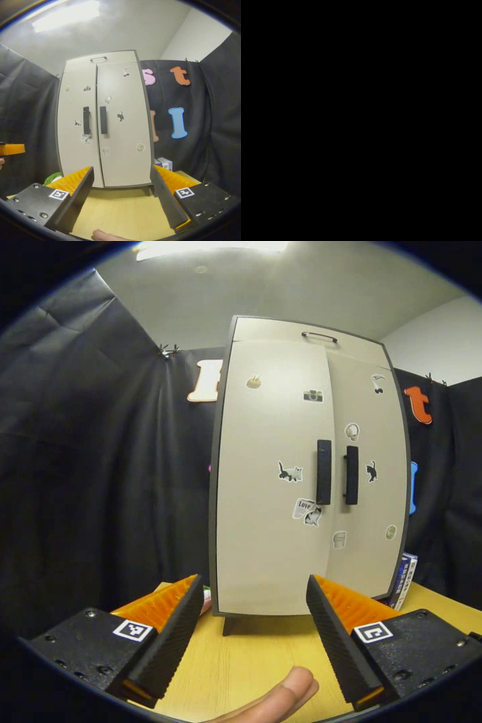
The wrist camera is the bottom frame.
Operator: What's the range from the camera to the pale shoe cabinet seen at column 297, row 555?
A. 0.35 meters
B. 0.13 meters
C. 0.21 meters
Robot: A. 0.35 meters
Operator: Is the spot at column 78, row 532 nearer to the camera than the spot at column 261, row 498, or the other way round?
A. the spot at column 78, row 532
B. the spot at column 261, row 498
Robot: B. the spot at column 261, row 498
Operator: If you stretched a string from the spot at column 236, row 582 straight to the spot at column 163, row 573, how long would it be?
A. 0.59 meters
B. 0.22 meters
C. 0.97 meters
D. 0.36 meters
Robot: A. 0.59 meters
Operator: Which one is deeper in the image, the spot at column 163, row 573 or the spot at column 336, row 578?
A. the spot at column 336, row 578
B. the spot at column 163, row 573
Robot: B. the spot at column 163, row 573
